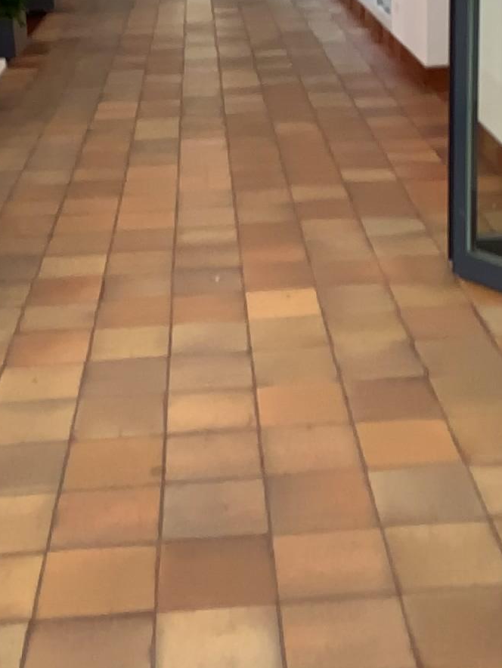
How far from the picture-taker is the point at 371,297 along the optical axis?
13.7 ft

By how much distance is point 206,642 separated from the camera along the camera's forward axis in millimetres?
2510

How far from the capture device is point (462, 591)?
262 cm

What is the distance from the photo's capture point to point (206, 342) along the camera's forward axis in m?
3.87

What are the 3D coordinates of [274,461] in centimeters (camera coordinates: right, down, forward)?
(6, 33, 316)

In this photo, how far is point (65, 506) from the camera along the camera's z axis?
3.00m

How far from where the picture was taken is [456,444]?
10.5ft

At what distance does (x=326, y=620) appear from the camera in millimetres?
2564

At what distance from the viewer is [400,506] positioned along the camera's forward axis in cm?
294

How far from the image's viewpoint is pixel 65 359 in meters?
3.79
